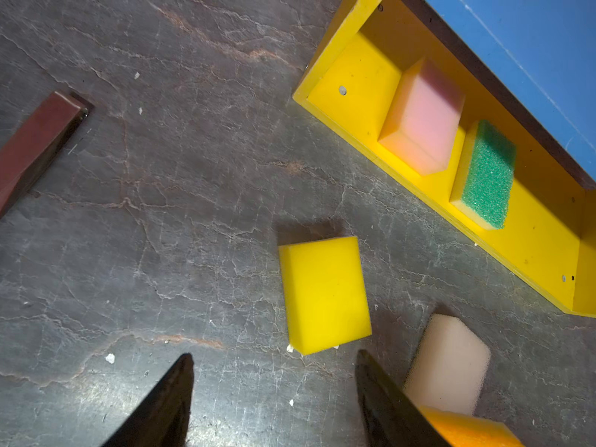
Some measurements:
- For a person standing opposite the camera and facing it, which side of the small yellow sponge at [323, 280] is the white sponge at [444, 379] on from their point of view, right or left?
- left
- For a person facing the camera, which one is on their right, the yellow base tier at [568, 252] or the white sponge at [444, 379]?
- the white sponge
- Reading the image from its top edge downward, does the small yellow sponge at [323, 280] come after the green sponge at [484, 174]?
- yes
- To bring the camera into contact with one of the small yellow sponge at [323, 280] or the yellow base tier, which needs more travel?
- the yellow base tier
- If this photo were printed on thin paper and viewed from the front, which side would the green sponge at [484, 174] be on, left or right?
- right
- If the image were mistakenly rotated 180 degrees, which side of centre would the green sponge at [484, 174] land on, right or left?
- left
